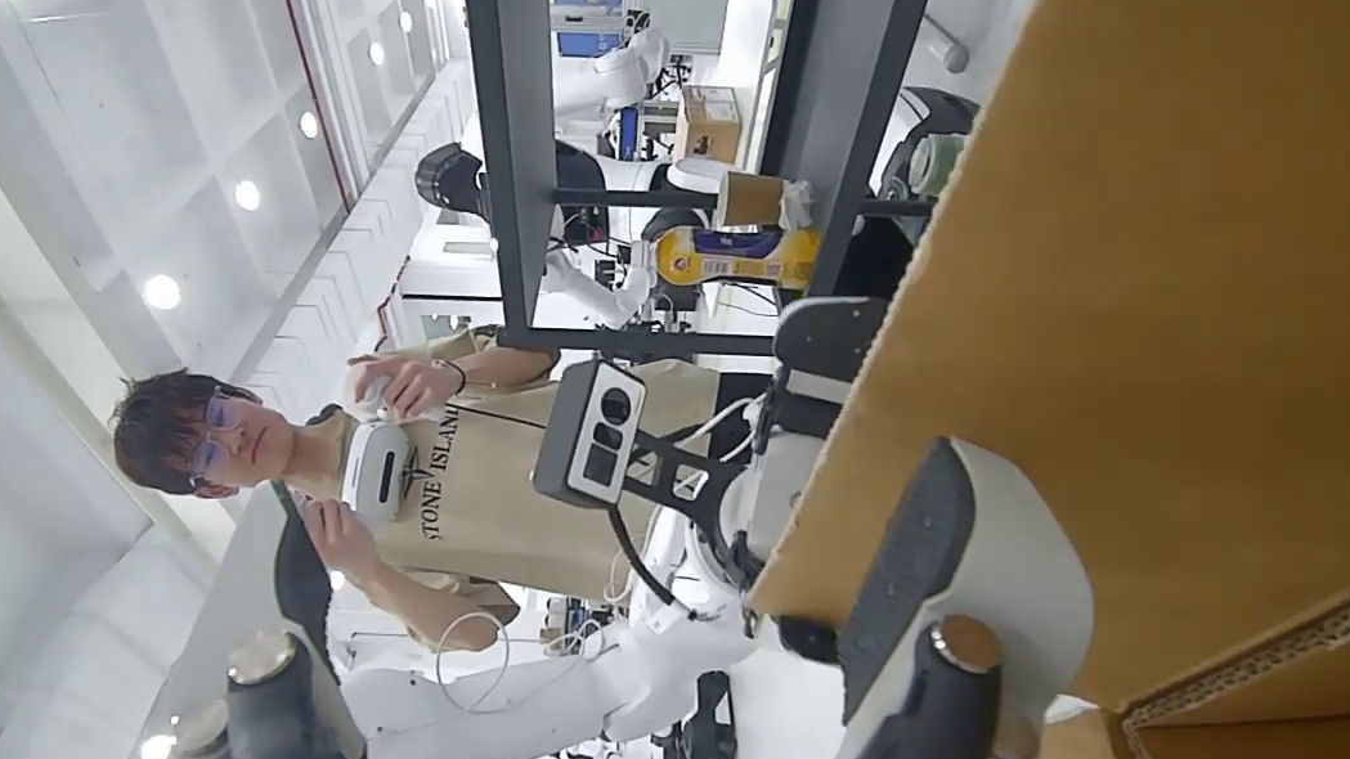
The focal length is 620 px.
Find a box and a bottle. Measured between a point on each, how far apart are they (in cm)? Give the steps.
Box: at (1185, 288), depth: about 9.0 cm
Bottle: at (687, 255), depth: about 65.2 cm
Offset in the image plane: about 15.3 cm
Depth offset = 65.2 - 9.0 = 56.2 cm
Total distance = sqrt(offset in the image plane^2 + depth offset^2) = sqrt(15.3^2 + 56.2^2) = 58.2 cm
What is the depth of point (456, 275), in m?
5.071
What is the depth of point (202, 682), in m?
0.082
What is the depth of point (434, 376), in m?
0.863
